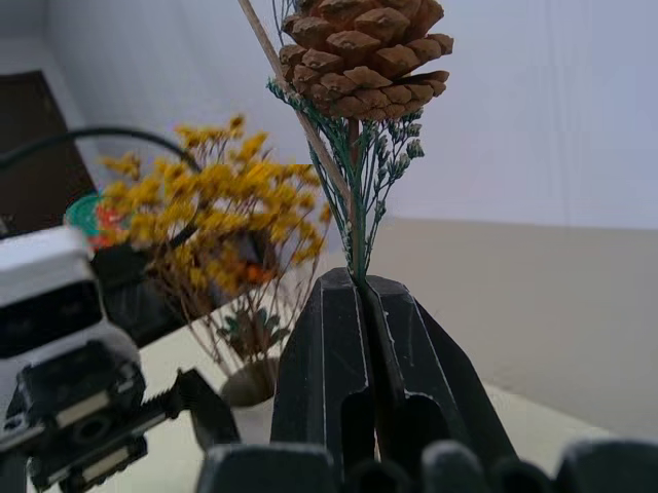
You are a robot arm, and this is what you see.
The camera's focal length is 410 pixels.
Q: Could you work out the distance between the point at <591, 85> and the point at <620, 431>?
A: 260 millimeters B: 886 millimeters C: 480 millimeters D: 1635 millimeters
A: C
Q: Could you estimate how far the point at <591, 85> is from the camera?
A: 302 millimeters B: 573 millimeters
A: B
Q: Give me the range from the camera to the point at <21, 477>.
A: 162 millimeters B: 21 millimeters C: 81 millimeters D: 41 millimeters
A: A
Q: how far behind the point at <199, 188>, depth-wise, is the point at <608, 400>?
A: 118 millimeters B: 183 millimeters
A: A
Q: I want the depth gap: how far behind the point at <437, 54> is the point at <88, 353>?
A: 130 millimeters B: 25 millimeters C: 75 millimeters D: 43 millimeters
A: C
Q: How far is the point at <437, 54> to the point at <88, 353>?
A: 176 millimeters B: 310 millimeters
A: A
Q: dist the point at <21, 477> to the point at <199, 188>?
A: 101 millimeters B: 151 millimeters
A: B
